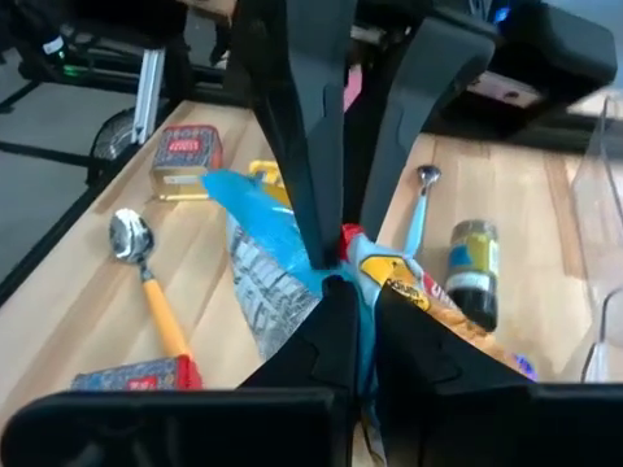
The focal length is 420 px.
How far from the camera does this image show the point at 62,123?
6.918 feet

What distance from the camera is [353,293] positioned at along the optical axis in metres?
0.097

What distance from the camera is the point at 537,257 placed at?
422 mm

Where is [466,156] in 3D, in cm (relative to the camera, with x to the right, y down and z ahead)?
(19.9, -9.9, 53.5)

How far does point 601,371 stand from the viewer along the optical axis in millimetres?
341

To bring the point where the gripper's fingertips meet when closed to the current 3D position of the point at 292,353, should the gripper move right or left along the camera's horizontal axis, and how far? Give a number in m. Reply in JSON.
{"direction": "left", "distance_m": 0.018}

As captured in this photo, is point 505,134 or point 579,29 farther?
point 505,134

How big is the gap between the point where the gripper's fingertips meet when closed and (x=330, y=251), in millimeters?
18

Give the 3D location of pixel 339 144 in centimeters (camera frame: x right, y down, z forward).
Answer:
(0.8, -2.5, 12.1)

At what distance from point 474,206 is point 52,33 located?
26.35 inches

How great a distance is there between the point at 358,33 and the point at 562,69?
7.1cm

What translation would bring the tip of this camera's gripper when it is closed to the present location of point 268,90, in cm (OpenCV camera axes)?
(-2.8, -6.3, 2.5)

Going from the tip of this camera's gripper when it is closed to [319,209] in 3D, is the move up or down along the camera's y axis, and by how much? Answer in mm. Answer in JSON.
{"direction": "up", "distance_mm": 24}

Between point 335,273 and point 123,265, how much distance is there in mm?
371

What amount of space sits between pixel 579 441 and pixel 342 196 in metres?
0.092

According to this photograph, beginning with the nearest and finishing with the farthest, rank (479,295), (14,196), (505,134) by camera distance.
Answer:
(505,134) → (479,295) → (14,196)

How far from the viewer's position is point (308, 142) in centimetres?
11.8

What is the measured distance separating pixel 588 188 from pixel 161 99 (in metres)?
0.581

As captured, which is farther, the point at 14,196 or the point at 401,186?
the point at 14,196

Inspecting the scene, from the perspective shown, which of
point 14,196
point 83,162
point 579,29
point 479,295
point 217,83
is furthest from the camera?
point 83,162

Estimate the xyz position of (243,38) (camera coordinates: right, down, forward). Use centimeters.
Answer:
(-2.1, -5.9, 12.9)

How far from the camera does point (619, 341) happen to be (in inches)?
14.08

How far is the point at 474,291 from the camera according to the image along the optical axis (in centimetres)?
34.7

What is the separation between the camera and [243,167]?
1.733 ft

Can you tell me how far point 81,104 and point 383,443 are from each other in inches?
100.37

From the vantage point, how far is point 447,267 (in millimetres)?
417

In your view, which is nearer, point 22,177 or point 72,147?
point 22,177
